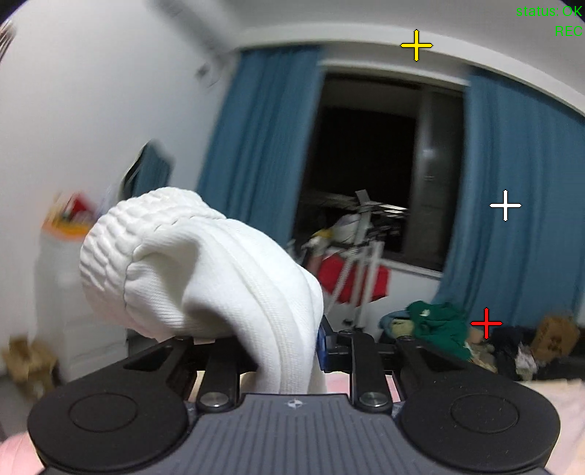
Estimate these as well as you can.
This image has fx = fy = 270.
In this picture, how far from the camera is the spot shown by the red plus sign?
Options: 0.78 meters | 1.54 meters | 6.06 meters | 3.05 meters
1.54 meters
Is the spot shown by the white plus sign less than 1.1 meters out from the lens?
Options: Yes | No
No
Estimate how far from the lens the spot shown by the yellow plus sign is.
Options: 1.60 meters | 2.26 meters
1.60 meters
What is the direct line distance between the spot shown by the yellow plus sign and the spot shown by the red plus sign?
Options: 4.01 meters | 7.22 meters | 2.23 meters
2.23 meters
